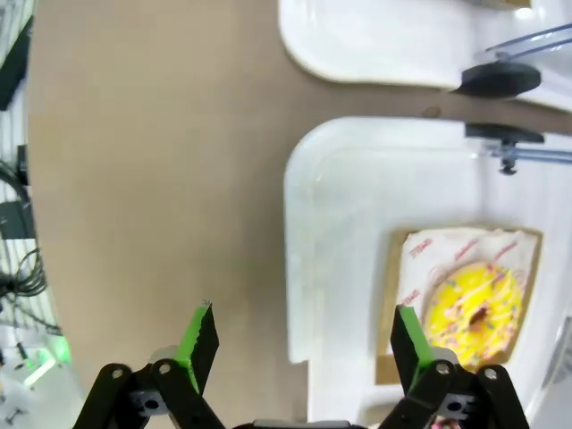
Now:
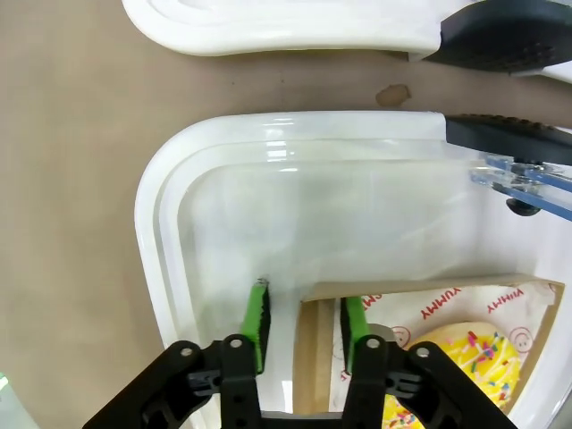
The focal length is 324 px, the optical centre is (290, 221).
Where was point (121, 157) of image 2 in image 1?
[261, 142]
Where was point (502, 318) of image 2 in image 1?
[505, 263]
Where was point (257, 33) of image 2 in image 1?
[365, 72]
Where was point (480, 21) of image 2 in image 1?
[482, 72]
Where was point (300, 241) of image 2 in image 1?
[381, 199]
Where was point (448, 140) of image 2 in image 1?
[466, 136]
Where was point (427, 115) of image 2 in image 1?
[454, 123]
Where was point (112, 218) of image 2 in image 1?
[247, 184]
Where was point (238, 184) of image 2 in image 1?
[345, 161]
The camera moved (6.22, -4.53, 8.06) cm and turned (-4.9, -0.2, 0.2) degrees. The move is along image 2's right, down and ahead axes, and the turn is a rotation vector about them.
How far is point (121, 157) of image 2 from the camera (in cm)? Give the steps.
Match in image 1: (261, 142)
Lens distortion: too large to triangulate
Estimated depth ≈ 14.2 cm
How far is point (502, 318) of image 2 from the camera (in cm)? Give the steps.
Match in image 1: (505, 263)
Lens distortion: too large to triangulate
Estimated depth ≈ 15.8 cm
